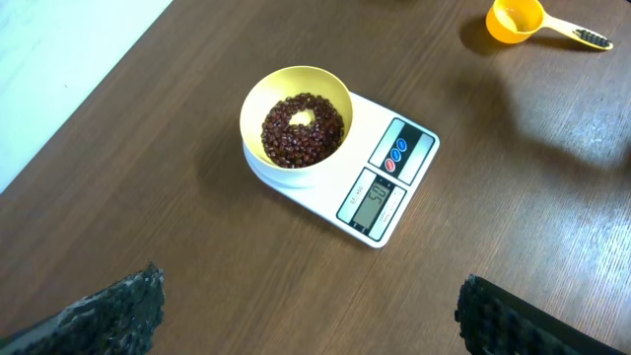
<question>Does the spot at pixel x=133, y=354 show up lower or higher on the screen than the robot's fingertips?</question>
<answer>The spot at pixel x=133, y=354 is lower in the camera image.</answer>
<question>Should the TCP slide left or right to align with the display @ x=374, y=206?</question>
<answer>Right, judging by the image.</answer>
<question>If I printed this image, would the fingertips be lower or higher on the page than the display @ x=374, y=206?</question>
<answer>The fingertips are lower in the image.</answer>
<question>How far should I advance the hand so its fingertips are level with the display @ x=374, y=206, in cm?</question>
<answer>Around 23.6 cm forward.</answer>
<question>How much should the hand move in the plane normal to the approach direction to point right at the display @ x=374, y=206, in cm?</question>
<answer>Shift 6.5 cm right and 11.3 cm down.</answer>
